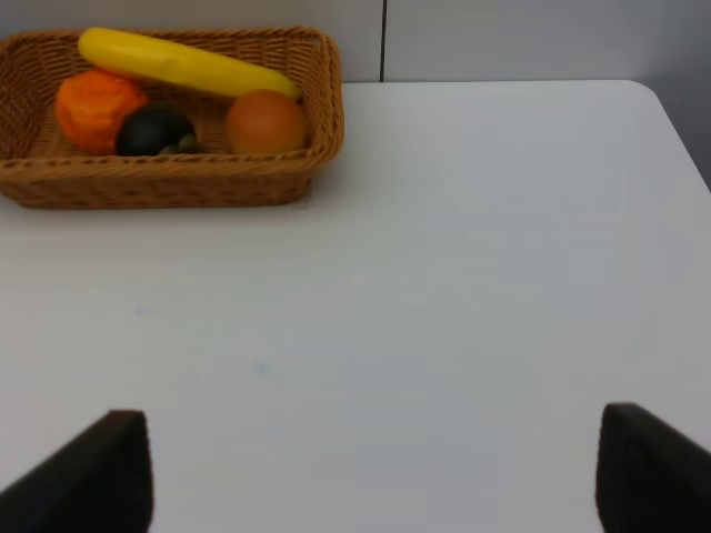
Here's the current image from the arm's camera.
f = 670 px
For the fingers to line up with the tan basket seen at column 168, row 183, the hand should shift 14.1 centimeters left.
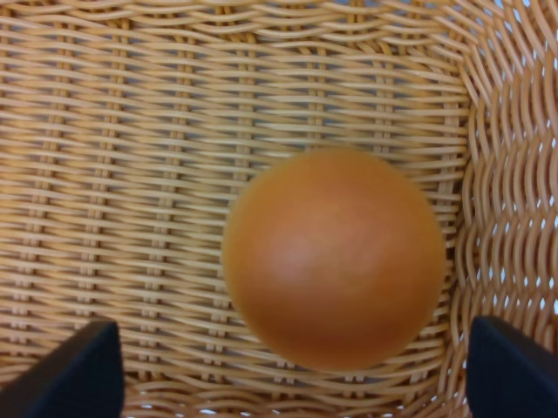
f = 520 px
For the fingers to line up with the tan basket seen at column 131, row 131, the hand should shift 5.9 centimeters left.
